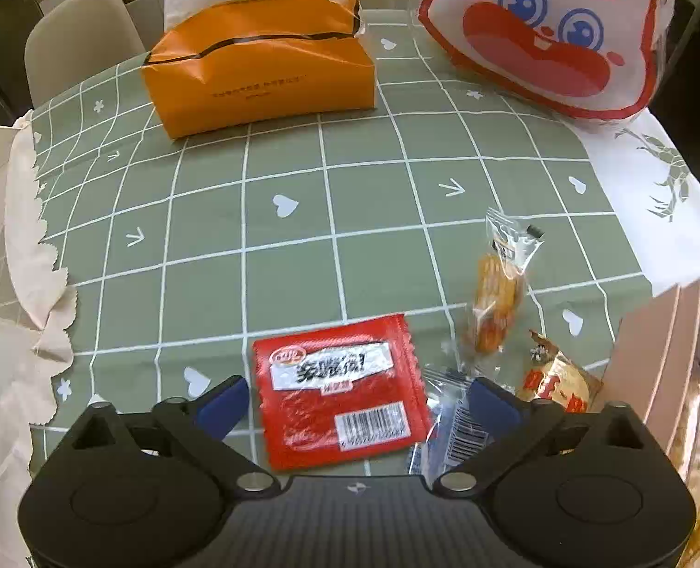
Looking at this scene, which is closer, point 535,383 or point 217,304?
point 535,383

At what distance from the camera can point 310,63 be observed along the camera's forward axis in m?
0.19

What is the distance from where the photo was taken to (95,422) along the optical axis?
64 mm

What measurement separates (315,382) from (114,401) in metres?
0.12

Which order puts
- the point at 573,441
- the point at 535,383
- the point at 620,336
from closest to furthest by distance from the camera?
the point at 573,441 → the point at 535,383 → the point at 620,336

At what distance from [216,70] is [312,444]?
22.2 cm

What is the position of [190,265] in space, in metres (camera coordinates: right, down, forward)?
(-0.090, -0.011, 0.182)

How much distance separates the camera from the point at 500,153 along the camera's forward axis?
0.21 meters

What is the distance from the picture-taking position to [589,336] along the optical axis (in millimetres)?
158

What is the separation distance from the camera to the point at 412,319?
6.55 inches

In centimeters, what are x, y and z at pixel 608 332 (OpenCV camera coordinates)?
(15.0, 2.6, 15.8)

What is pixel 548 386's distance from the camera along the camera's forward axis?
0.13 metres

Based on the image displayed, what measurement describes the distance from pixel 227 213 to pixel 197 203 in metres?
0.03

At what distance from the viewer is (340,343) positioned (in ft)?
0.51

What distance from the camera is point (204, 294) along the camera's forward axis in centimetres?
17.5

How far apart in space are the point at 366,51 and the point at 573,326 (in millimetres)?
212

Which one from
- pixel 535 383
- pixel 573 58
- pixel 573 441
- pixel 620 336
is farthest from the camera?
pixel 573 58

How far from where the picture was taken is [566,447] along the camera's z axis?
6.5 cm

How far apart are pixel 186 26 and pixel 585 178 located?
303 millimetres

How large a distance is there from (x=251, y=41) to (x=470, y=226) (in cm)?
17.9

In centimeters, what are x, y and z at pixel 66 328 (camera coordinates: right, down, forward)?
(-18.1, 2.6, 16.4)

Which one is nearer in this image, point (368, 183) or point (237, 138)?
point (368, 183)

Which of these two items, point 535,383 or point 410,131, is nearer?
point 535,383
